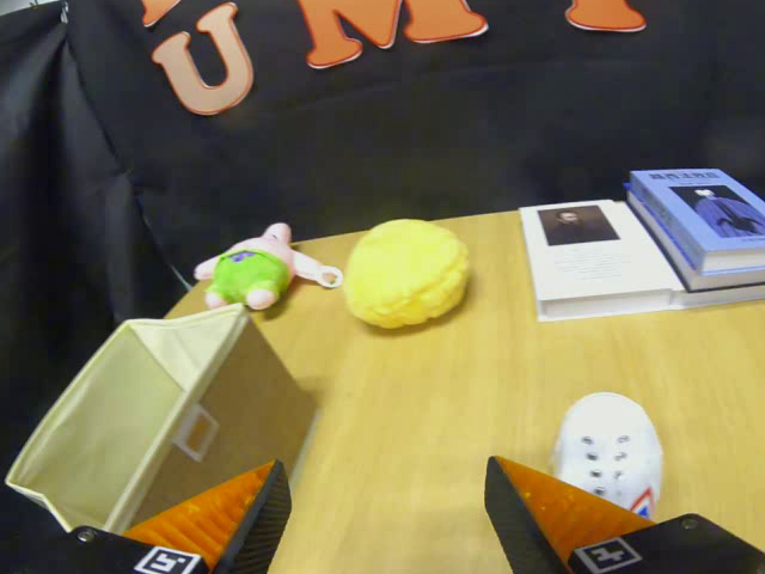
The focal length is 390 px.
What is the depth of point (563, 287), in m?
0.432
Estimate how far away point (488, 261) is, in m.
0.601
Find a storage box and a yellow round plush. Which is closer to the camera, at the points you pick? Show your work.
Storage box: at (184, 407), depth ≈ 24.8 cm
Yellow round plush: at (407, 266), depth ≈ 45.3 cm
Depths: 24.8 < 45.3
Closer to the camera: storage box
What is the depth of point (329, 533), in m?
0.295
